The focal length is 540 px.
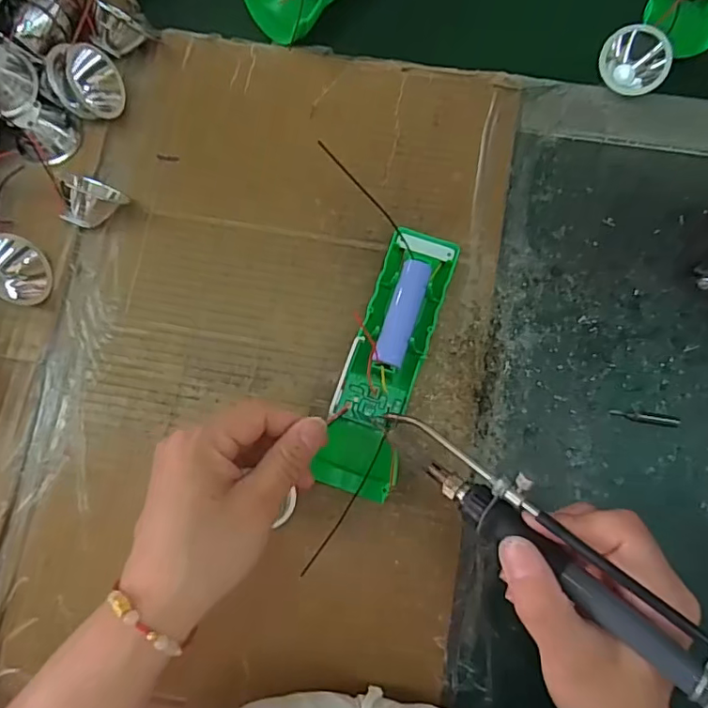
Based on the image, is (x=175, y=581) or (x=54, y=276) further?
(x=54, y=276)

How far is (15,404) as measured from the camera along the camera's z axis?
32.8cm

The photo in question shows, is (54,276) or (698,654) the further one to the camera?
(54,276)

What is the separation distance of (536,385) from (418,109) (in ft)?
0.64

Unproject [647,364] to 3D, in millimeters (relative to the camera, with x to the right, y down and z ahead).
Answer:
(179, 7, 332)

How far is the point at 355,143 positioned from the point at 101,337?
8.05 inches

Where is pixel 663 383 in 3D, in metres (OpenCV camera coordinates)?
(0.188, 0.018, 0.330)

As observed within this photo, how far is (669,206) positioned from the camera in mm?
344

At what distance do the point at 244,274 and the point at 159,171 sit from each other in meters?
0.09

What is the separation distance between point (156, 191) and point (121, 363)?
0.12m

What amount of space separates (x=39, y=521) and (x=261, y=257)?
20.5 centimetres

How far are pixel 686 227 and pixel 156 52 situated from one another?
1.196ft

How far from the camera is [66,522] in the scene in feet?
1.06

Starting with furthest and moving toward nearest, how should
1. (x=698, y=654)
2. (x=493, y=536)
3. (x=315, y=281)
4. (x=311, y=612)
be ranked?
(x=315, y=281)
(x=311, y=612)
(x=493, y=536)
(x=698, y=654)

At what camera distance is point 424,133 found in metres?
0.35

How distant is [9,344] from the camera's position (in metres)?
0.33

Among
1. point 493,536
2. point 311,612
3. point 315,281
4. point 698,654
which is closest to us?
point 698,654

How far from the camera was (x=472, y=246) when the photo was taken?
0.34 m

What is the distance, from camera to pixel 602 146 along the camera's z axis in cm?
35.1

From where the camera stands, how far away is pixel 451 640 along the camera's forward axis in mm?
310

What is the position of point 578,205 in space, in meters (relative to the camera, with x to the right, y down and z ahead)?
(0.144, -0.096, 0.349)

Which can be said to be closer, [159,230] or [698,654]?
[698,654]

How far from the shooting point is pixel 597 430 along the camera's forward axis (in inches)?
12.94
